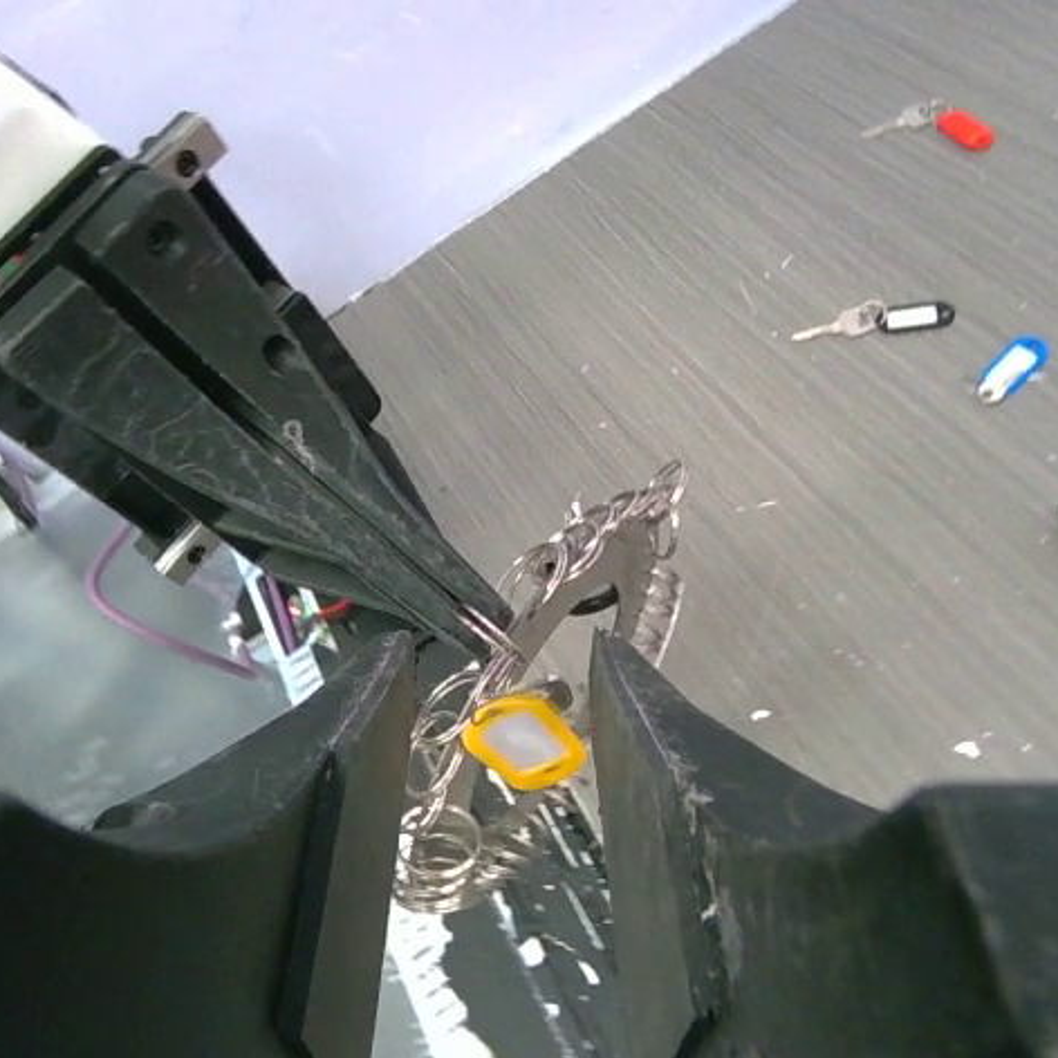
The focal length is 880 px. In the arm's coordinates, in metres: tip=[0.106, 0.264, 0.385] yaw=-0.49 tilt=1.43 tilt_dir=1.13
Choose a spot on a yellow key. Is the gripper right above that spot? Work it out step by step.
Yellow key: at (521, 738)
Where the gripper would land: (736, 939)
Offset right in the image ≈ -0.018 m
Offset up in the image ≈ 0.008 m
Image right, in the arm's axes = (cos(yaw), sin(yaw)) = (cos(-0.49), sin(-0.49)) = (0.882, -0.471)
Image up, in the arm's axes = (-sin(yaw), cos(yaw)) = (0.471, 0.882)
Move = offset right × image right + offset up × image up = -0.018 × (0.882, -0.471) + 0.008 × (0.471, 0.882) = (-0.012, 0.016) m
New position = tip + move = (0.106, 0.264) + (-0.012, 0.016) = (0.094, 0.280) m
Length of the move = √((-0.012)² + 0.016²) = 0.02000 m
Lined up (within 0.02 m)? 0.02000 ≥ 0.02, so no
